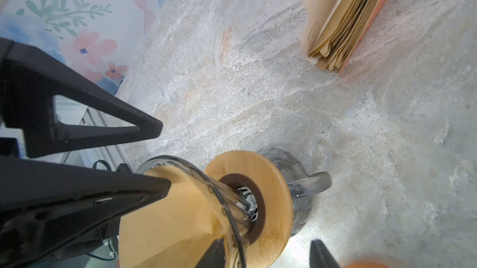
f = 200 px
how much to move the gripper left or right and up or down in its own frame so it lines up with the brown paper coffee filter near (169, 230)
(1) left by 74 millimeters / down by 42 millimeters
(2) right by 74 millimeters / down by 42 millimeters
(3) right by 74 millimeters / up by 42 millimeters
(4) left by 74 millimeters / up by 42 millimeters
(1) left by 74 millimeters / down by 42 millimeters
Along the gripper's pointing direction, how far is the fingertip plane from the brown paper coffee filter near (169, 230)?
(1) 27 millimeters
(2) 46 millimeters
(2) 46 millimeters
